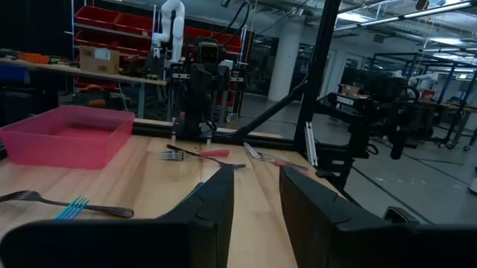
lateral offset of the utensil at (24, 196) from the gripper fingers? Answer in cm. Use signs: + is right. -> -33.7
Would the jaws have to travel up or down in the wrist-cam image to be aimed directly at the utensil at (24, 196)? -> down
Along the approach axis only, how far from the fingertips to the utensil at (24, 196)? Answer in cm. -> 21.0
